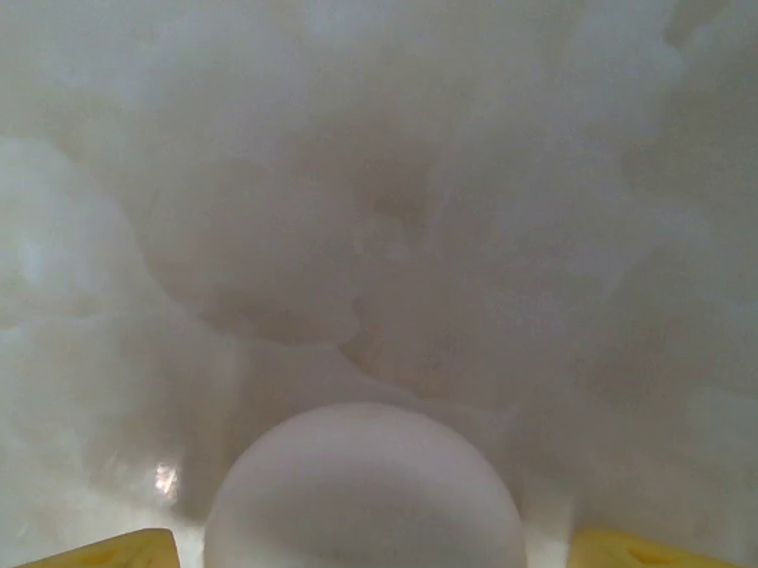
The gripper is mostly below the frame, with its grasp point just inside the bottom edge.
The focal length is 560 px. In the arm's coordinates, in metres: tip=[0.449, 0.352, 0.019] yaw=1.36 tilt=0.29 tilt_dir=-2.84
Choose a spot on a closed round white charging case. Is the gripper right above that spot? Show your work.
Closed round white charging case: at (364, 546)
Spot straight below the gripper: (373, 556)
Gap right in the image: about 0.001 m
Gap up in the image: about 0.010 m
Image right, in the arm's axes = (cos(yaw), sin(yaw)) = (cos(1.36), sin(1.36)) = (0.209, 0.978)
Image up, in the arm's axes = (-sin(yaw), cos(yaw)) = (-0.978, 0.209)
Move = gap right * image right + gap up * image up = 0.001 * (0.209, 0.978) + 0.010 * (-0.978, 0.209) = (-0.010, 0.003) m
Target = tip + move = (0.449, 0.352) + (-0.010, 0.003) = (0.439, 0.355) m
Length of the move = sqrt((-0.010)^2 + 0.003^2) = 0.010 m
Lined up (within 0.02 m)? 0.010 < 0.02, so yes
